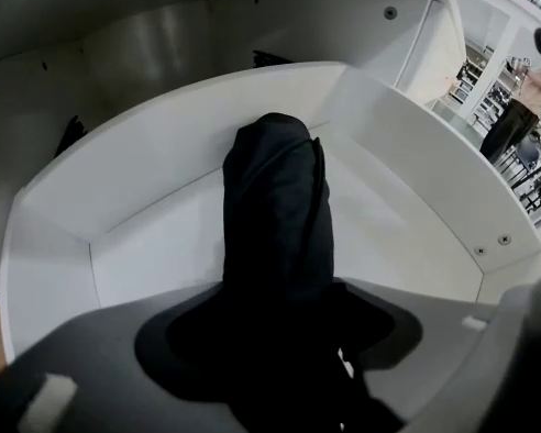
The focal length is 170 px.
Where in the image do you see the open drawer, and how far from the camera (in mm)?
(x=418, y=180), 133 millimeters
